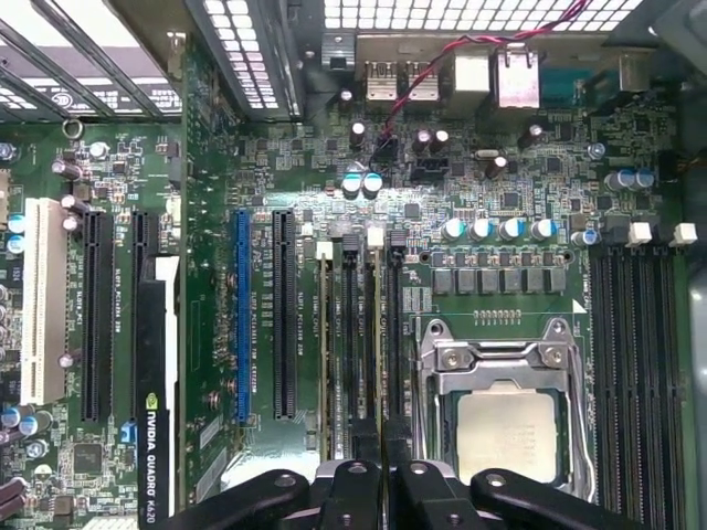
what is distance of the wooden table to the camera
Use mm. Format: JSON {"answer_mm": null}
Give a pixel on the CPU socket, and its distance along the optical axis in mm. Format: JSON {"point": [503, 420], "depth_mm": 189}
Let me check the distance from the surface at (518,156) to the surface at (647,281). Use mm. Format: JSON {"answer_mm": 82}
